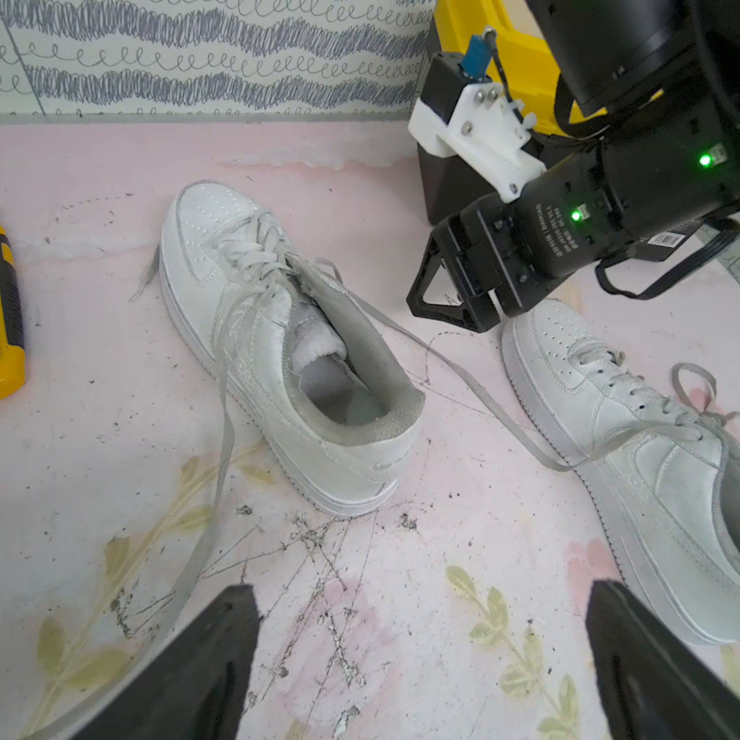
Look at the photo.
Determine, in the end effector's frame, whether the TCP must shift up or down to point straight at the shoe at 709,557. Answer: down
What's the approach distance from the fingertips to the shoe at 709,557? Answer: 12.2cm
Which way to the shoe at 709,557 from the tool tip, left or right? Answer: right
